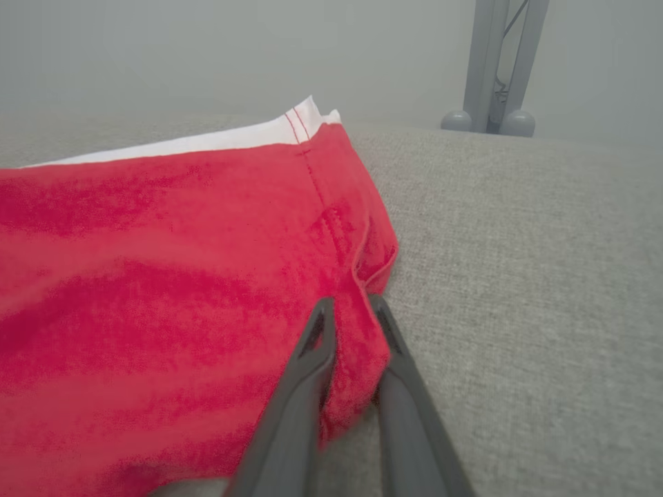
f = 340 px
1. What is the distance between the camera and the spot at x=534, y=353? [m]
0.087
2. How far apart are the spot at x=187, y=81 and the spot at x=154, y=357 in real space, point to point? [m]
0.571
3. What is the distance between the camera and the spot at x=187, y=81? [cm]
55.4
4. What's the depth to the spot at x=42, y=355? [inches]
3.8
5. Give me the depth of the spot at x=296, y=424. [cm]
6.0
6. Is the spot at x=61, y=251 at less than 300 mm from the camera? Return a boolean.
True
